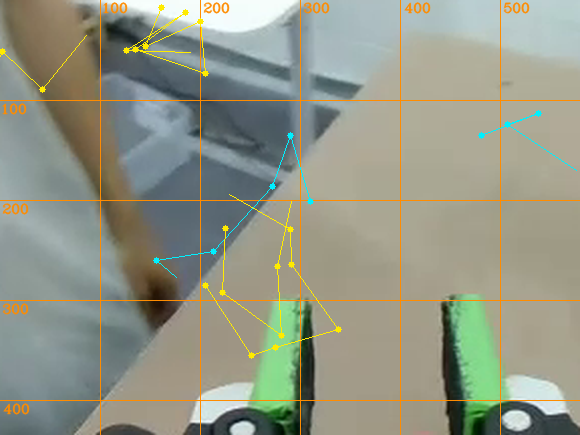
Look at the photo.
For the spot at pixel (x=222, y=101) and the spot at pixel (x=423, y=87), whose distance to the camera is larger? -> the spot at pixel (x=222, y=101)
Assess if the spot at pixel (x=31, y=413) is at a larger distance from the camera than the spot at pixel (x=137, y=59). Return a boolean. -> false
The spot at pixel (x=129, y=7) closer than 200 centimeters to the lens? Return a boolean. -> true
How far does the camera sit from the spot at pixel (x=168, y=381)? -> 53.0 centimeters
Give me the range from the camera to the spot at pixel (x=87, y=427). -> 50.6 centimeters
